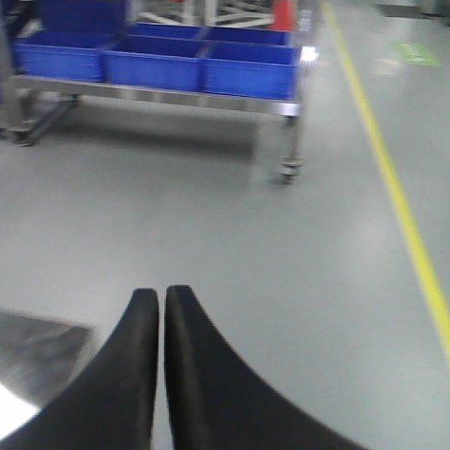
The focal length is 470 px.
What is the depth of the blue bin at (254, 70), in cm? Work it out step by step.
True size ~ 40.2 cm
Opposite edges: (205, 67), (297, 73)
Size in pixels = sqrt((297 - 205)**2 + (73 - 67)**2) = 92 px
Distance from the camera = focal length * true size / size in pixels = 470 * 40.2 / 92 = 205.4 cm
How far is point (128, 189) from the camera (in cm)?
216.2
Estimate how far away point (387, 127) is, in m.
2.805
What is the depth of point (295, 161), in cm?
219.1
